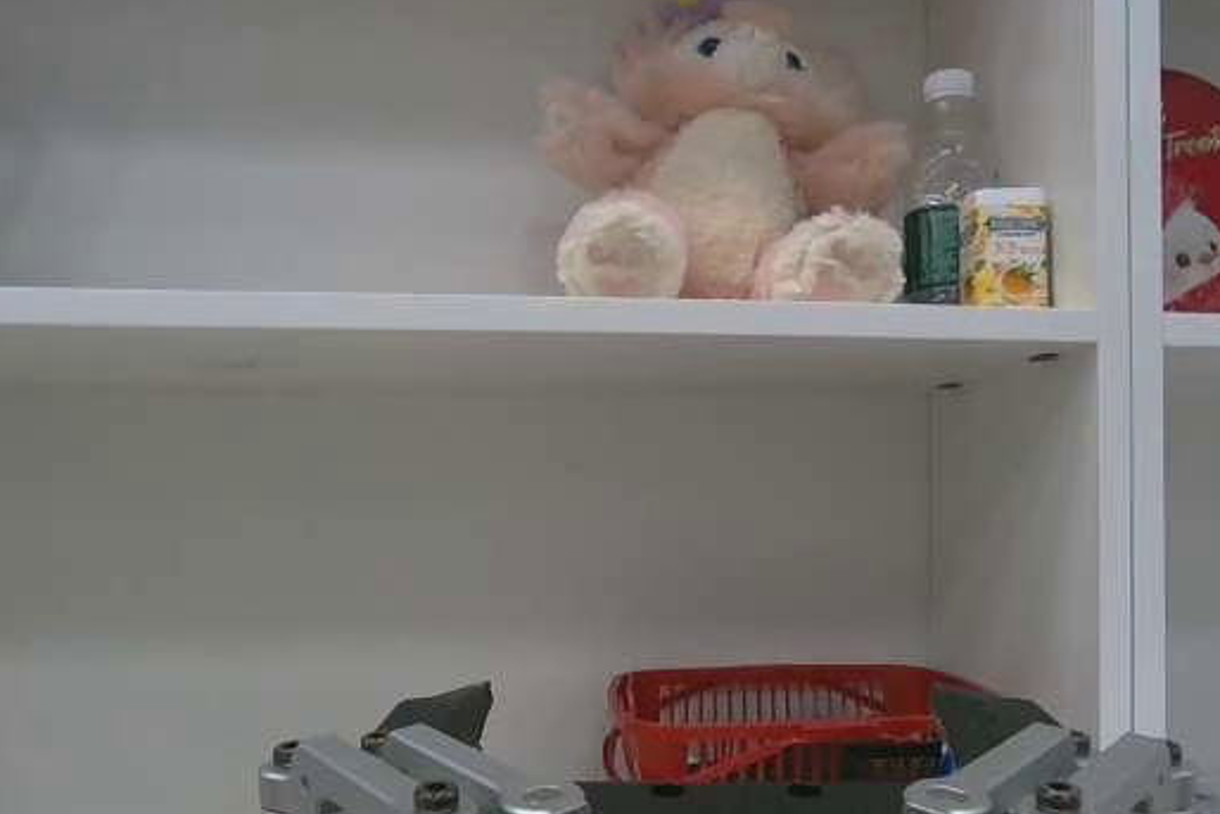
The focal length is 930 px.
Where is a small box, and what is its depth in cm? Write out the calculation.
Pixel: (1002, 266)
Edges: (962, 246), (1047, 246)
Size in the image = 1047 - 962 = 85 px
Real size ≈ 4.8 cm
Depth = focal length * real size / size in the image = 930 * 4.8 / 85 = 52.5 cm
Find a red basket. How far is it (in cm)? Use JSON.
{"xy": [839, 696], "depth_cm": 71.0}
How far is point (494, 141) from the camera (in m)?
0.698
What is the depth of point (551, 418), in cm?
70.0
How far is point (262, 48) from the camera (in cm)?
68.1
